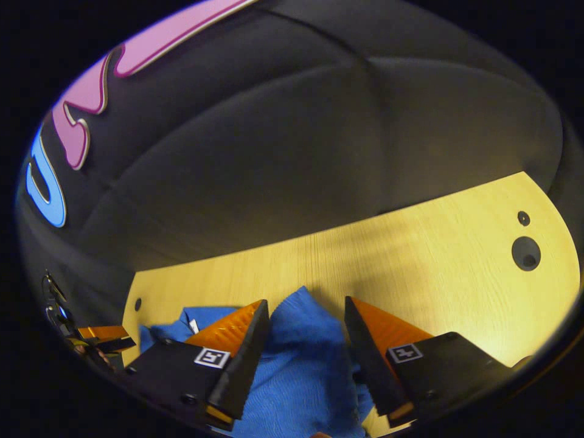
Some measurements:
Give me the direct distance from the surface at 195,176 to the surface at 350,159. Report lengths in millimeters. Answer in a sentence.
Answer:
The actual distance between the surface at 195,176 and the surface at 350,159 is close to 182 mm.
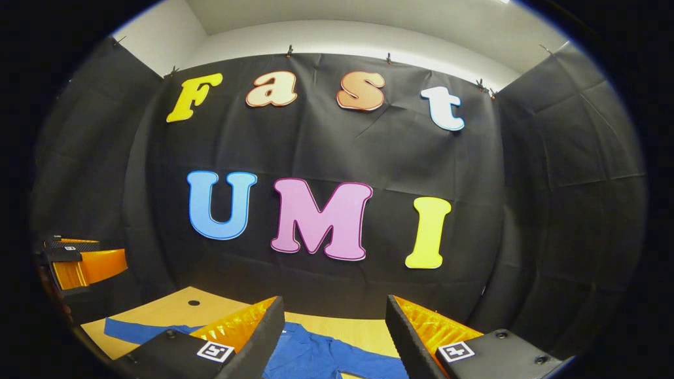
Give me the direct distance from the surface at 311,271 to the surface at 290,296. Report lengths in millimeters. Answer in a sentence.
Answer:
The actual distance between the surface at 311,271 and the surface at 290,296 is close to 163 mm.
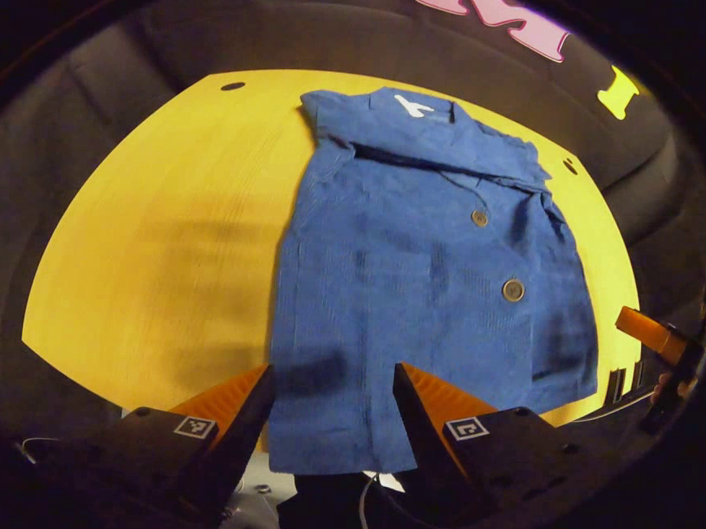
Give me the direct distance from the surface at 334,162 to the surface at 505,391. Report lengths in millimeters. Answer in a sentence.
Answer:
The actual distance between the surface at 334,162 and the surface at 505,391 is close to 311 mm.
